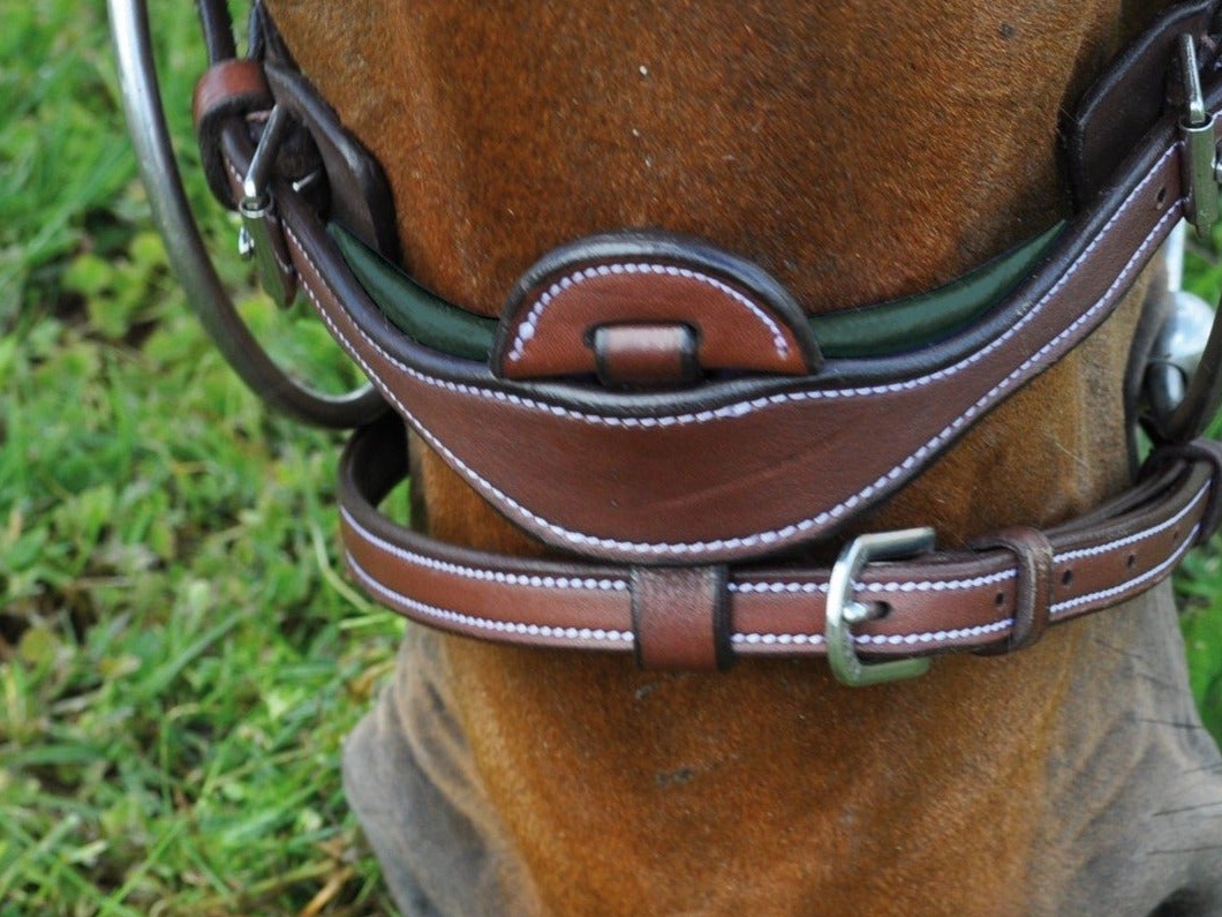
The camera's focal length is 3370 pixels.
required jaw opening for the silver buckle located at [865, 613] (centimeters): 1.9
